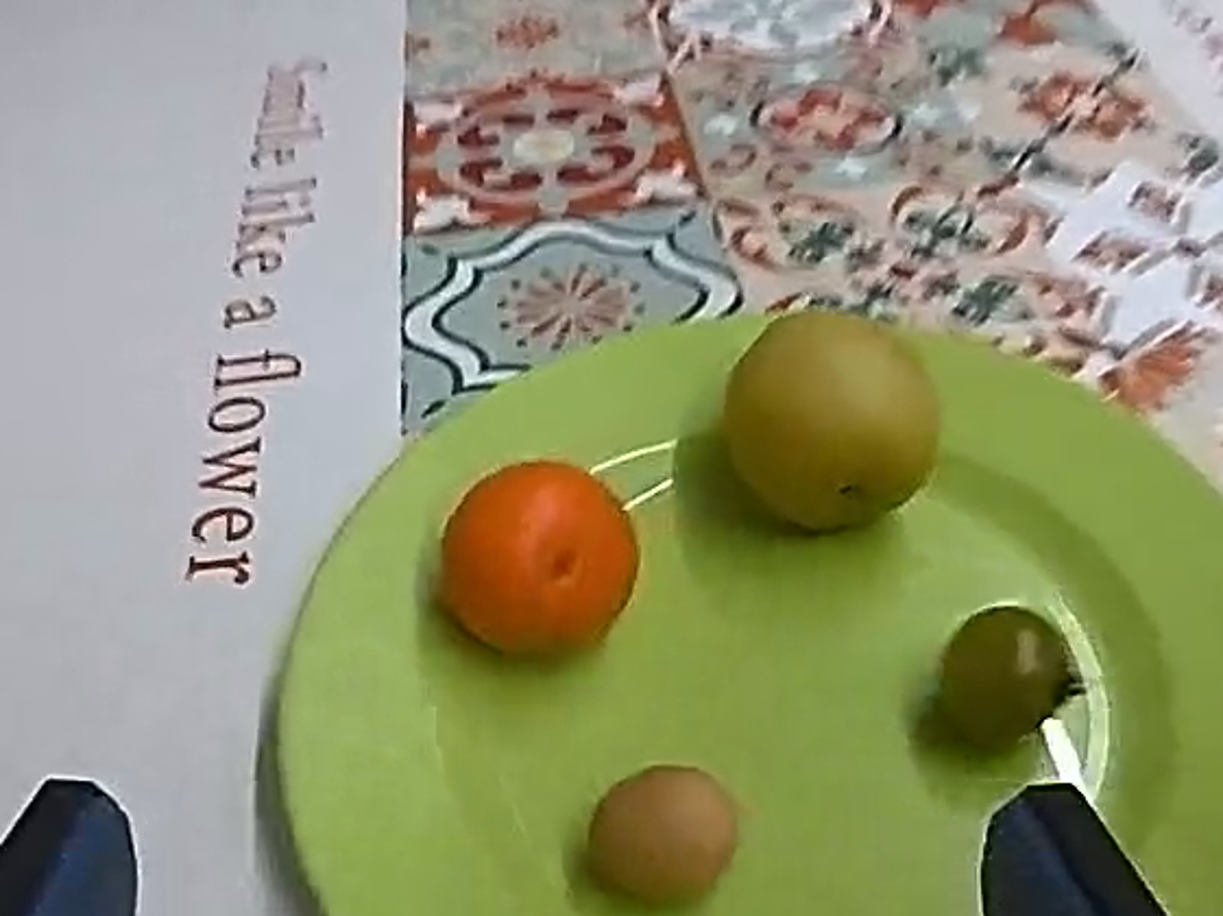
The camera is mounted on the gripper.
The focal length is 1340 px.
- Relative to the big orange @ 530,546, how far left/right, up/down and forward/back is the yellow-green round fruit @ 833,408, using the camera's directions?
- right 0.065 m; up 0.029 m; forward 0.013 m
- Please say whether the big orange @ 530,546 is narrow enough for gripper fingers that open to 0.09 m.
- yes
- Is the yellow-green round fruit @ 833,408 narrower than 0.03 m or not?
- no
